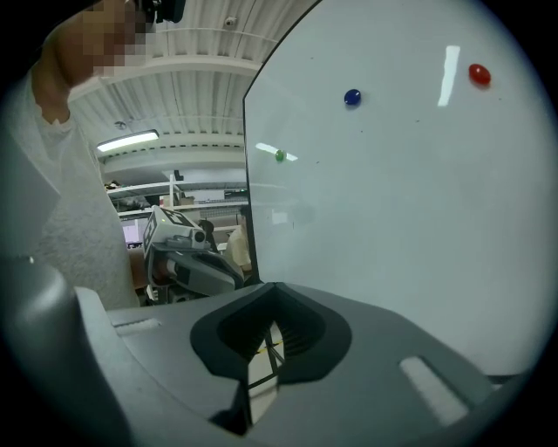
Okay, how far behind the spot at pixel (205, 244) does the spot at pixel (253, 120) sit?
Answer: 25.3 centimetres
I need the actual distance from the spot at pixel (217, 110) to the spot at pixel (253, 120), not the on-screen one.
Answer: 197.3 centimetres
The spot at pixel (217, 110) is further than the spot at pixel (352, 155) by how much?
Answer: 142.9 centimetres
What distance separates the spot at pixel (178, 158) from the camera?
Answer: 222.4 centimetres
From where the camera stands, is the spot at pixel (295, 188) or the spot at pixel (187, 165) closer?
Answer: the spot at pixel (295, 188)
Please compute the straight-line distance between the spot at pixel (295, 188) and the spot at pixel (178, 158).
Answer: 315.6 centimetres
